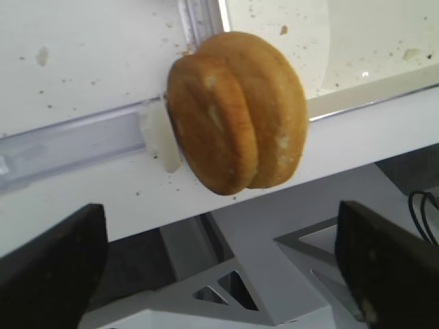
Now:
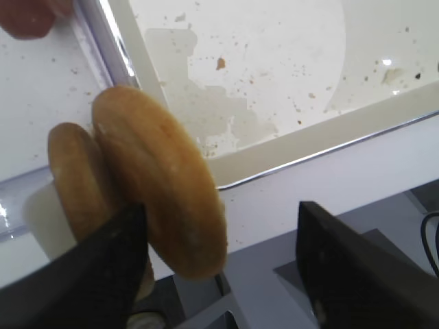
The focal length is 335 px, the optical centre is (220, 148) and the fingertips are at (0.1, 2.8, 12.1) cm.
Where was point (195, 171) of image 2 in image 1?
[296, 91]
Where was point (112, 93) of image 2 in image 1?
[226, 35]
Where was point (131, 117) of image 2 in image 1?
[251, 49]
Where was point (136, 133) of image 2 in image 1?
[253, 62]
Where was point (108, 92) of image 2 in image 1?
[221, 35]
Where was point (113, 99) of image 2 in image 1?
[228, 39]
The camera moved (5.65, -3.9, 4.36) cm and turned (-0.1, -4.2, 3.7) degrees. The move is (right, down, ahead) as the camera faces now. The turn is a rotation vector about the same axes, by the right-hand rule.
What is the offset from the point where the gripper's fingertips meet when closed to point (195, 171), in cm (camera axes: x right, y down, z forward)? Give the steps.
Match in image 1: (296, 91)
Lens distortion: small
Without the rotation = (296, 91) rotated by (0.1, 4.2, -3.7) degrees = (318, 84)
Parallax in x = 318 - 195 = 123 px
Pixels from centre = 318 - 220 = 98 px
Depth = (focal length * move right - pixels from centre * move ahead) / parallax = (335 * 5.65 - 98 * 4.36) / 123 = (1892.75 - 427.28) / 123 = 1465.47 / 123 = 11.9 cm
Right of the camera = (x - centre x) * depth / focal length = (195 - 220) * 11.9 / 335 = -0.9 cm
Down from the camera = (y - centre y) * depth / focal length = (171 - 148) * 11.9 / 335 = 0.8 cm
Offset = (right, down, depth) - fingertips = (-0.9, 0.8, 11.9) - (0.1, 2.8, 12.1) = (-1.0, -2.0, -0.2) cm
Between the fingers? no
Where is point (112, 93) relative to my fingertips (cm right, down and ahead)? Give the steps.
Match in image 1: (226, 35)
Lens distortion: small
Without the rotation = (226, 35) rotated by (0.1, 4.2, -3.7) degrees = (243, 33)
Parallax in x = 243 - 112 = 131 px
Pixels from centre = 243 - 220 = 23 px
Depth = (focal length * move right - pixels from centre * move ahead) / parallax = (335 * 5.65 - 23 * 4.36) / 131 = (1892.75 - 100.28) / 131 = 1792.47 / 131 = 13.7 cm
Right of the camera = (x - centre x) * depth / focal length = (112 - 220) * 13.7 / 335 = -4.4 cm
Down from the camera = (y - centre y) * depth / focal length = (93 - 148) * 13.7 / 335 = -2.2 cm
Offset = (right, down, depth) - fingertips = (-4.4, -2.2, 13.7) - (0.1, 2.8, 12.1) = (-4.5, -5.0, 1.6) cm
Between the fingers? no
